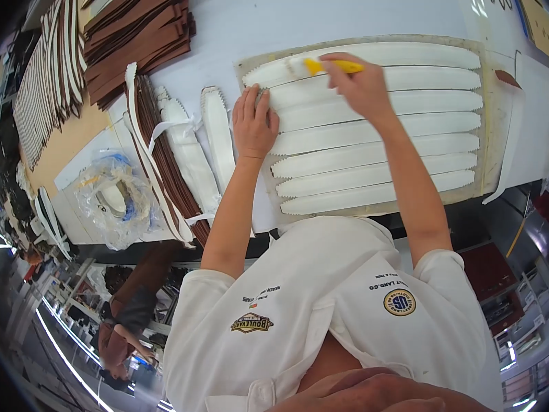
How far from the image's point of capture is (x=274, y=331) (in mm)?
200

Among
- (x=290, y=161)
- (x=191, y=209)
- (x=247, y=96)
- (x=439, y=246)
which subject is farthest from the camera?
(x=191, y=209)

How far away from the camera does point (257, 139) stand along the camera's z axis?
1.346ft

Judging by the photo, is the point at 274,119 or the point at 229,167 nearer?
the point at 274,119

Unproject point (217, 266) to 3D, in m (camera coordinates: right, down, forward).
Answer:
(-0.104, 0.110, 0.364)

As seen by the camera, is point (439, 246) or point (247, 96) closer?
point (439, 246)

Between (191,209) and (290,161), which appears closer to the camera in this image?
(290,161)

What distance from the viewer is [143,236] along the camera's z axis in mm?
685

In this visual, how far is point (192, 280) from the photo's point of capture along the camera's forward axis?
301mm

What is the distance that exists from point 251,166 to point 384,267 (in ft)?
1.04

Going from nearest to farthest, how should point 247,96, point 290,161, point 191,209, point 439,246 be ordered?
point 439,246, point 247,96, point 290,161, point 191,209

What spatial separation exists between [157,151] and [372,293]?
517 mm

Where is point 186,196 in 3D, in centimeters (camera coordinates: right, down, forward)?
(-23.1, -2.3, 52.0)

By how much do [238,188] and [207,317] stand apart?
0.26 meters

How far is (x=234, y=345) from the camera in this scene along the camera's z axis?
0.631 feet

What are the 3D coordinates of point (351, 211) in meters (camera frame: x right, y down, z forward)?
(0.202, 0.015, 0.528)

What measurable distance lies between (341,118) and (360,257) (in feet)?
0.93

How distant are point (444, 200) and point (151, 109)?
0.79m

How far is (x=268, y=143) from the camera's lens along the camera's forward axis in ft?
1.41

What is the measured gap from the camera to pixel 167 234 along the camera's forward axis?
68.3 centimetres

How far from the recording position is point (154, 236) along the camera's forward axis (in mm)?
688

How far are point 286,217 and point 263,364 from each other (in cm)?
42.3

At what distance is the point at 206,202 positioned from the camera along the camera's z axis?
1.800 feet
